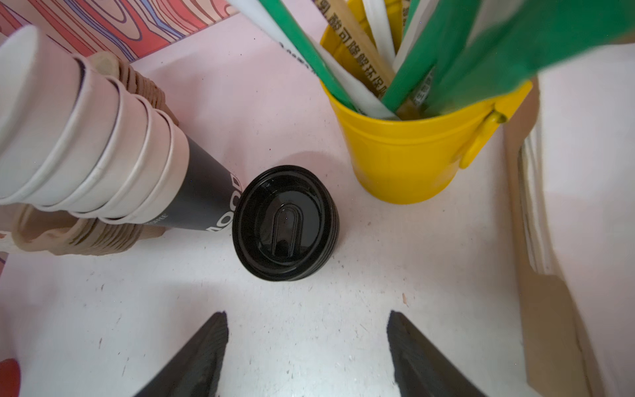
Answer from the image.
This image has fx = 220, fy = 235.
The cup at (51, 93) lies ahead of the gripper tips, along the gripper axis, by 6 centimetres.
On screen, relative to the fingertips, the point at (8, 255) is higher.
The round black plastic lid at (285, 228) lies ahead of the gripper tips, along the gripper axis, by 10 centimetres.
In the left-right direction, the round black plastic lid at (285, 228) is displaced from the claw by 2 centimetres left.
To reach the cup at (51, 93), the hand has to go left.
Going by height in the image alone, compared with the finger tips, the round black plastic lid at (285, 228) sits higher.
